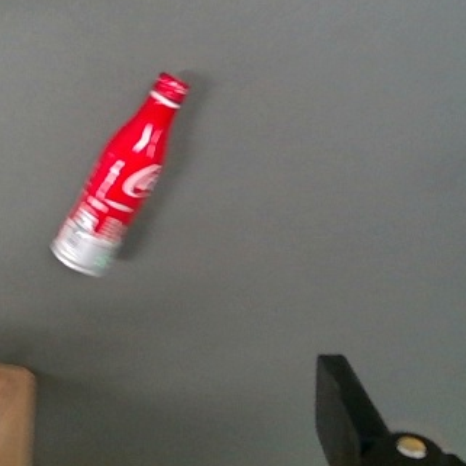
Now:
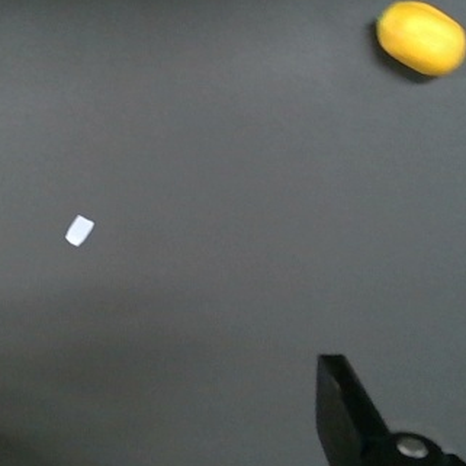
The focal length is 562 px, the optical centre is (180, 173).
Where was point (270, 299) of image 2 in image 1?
[333, 197]
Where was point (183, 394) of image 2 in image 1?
[255, 309]
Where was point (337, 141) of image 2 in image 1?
[385, 10]
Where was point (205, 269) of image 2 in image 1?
[258, 177]
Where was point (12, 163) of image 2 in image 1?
[28, 99]
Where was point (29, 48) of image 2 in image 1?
out of view
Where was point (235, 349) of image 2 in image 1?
[303, 254]
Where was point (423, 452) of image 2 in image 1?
on the gripper
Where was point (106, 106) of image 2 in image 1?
[120, 16]
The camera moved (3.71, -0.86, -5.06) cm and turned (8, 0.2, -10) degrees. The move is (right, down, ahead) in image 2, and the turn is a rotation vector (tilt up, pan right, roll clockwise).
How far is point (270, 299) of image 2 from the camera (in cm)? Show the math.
Same point in image 1: (333, 197)
Lens distortion: small
Without the rotation = (333, 197) rotated by (-8, -0.2, 10) degrees = (320, 303)
Disparity in x = 320 - 270 = 50 px
Pixels from centre = 320 - 180 = 140 px
Depth = (focal length * move right - pixels from centre * move ahead) / disparity = (562 * 3.71 - 140 * (-5.06)) / 50 = (2085.02 - (-708.4)) / 50 = 2793.42 / 50 = 55.9 cm
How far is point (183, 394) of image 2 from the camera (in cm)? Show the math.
Same point in image 1: (255, 309)
Lens distortion: small
Without the rotation = (255, 309) rotated by (-8, -0.2, 10) degrees = (224, 407)
Disparity in x = 224 - 183 = 41 px
Pixels from centre = 224 - 180 = 44 px
Depth = (focal length * move right - pixels from centre * move ahead) / disparity = (562 * 3.71 - 44 * (-5.06)) / 41 = (2085.02 - (-222.64)) / 41 = 2307.66 / 41 = 56.3 cm
